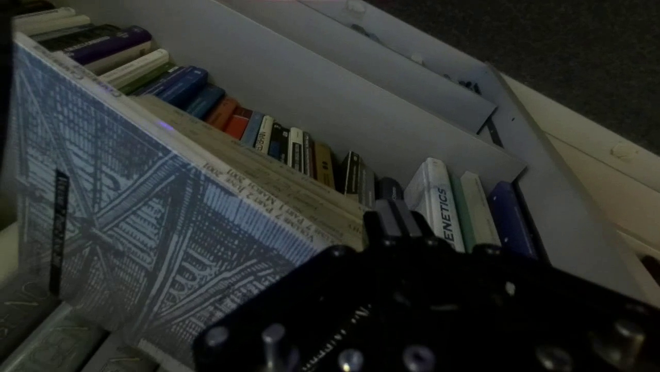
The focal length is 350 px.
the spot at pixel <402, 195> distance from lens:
24.4 inches
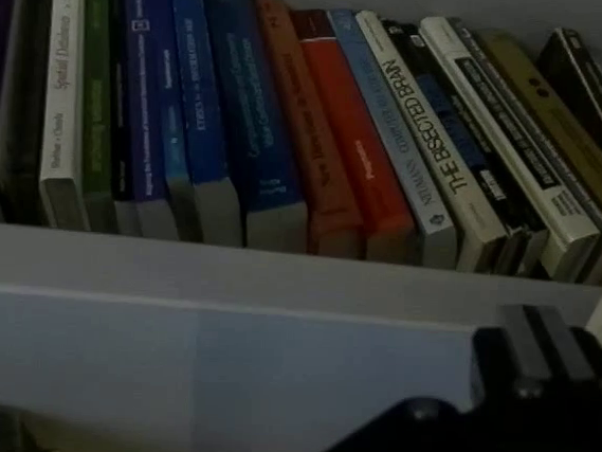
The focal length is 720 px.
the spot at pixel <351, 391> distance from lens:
10.2 inches
